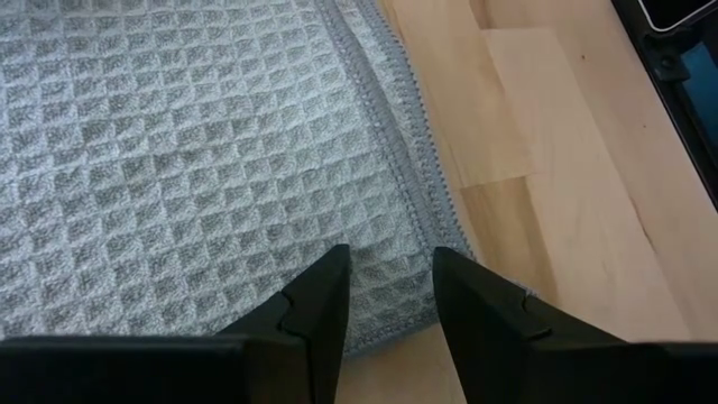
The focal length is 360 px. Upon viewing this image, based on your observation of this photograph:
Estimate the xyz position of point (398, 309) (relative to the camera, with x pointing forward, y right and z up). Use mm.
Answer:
(119, 12, -33)

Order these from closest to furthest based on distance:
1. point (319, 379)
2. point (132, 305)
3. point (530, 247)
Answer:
point (319, 379)
point (132, 305)
point (530, 247)

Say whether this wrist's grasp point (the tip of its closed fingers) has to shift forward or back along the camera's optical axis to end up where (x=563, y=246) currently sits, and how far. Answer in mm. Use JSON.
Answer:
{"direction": "forward", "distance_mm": 50}

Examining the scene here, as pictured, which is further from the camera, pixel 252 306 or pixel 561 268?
pixel 561 268

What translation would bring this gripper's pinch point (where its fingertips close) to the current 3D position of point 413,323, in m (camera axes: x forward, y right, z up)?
(0.006, 0.006, -0.018)

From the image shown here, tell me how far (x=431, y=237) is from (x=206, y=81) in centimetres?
9.6

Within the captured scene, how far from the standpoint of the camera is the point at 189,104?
0.12 metres

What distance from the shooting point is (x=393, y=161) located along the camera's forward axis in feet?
0.43

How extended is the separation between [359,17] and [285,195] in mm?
78

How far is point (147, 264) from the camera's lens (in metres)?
0.11

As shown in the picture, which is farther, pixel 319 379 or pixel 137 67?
pixel 137 67

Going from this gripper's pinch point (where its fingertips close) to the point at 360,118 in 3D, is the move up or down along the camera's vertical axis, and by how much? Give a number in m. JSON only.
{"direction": "up", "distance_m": 0.051}

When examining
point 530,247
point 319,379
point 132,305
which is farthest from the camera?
point 530,247

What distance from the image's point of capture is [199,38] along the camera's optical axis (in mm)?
127

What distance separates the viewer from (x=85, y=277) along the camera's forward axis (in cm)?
10.4

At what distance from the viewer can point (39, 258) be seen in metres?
0.10

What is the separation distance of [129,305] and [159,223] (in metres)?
0.03

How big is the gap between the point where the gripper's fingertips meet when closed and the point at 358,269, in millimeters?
16

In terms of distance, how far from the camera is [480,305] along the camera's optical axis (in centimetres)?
7.4

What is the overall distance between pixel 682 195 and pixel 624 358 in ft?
0.68

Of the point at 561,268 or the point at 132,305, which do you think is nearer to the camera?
the point at 132,305

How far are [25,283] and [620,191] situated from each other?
23.8cm

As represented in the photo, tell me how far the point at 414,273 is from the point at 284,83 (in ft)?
0.27

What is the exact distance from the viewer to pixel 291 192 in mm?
124

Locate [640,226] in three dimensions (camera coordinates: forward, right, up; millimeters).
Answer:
(176, 136, -9)

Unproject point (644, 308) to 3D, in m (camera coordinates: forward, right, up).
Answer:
(0.162, 0.127, -0.045)

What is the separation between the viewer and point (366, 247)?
125 mm
